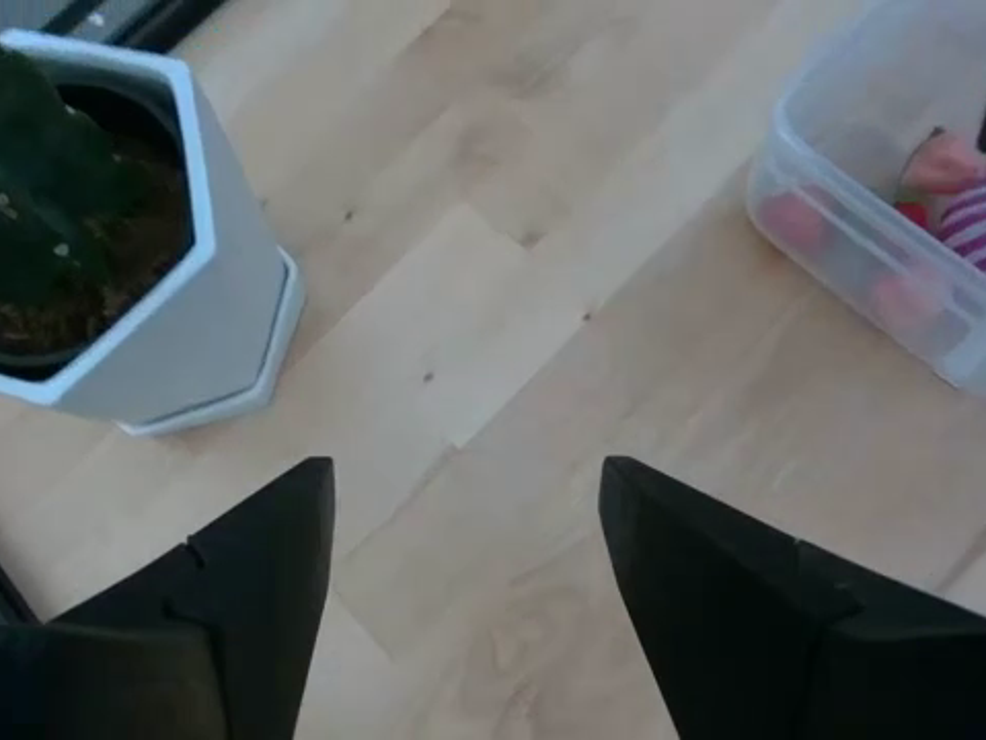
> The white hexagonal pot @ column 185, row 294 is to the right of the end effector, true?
nope
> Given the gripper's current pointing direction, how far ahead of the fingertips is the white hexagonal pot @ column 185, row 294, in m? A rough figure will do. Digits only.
0.12
